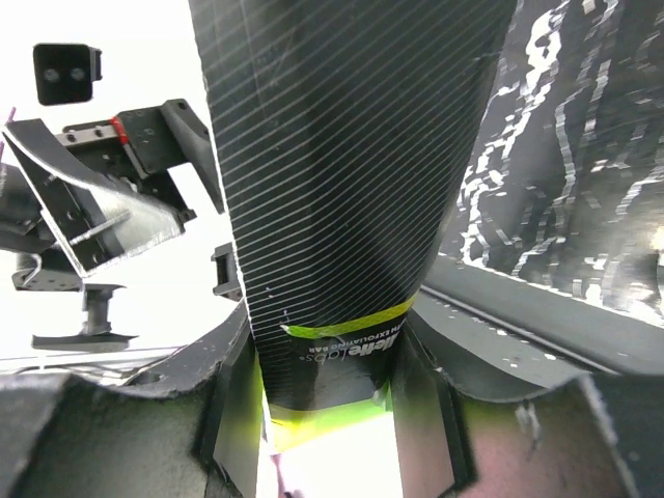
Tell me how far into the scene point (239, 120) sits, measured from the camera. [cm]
6.0 cm

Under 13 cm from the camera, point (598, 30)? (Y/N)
N

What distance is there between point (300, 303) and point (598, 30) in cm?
30.7 cm

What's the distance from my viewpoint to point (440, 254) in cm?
39.3 cm

